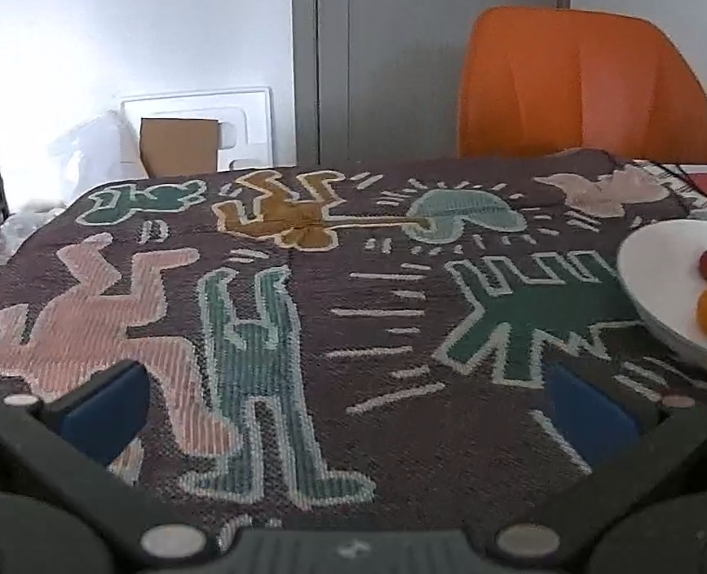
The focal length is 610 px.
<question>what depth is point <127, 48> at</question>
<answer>It's about 160.6 centimetres away.</answer>
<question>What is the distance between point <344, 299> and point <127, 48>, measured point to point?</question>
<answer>Around 152.0 centimetres, point to point.</answer>
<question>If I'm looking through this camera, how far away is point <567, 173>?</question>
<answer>The depth is 64.0 centimetres.</answer>
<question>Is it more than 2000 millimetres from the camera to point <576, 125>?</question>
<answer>no</answer>
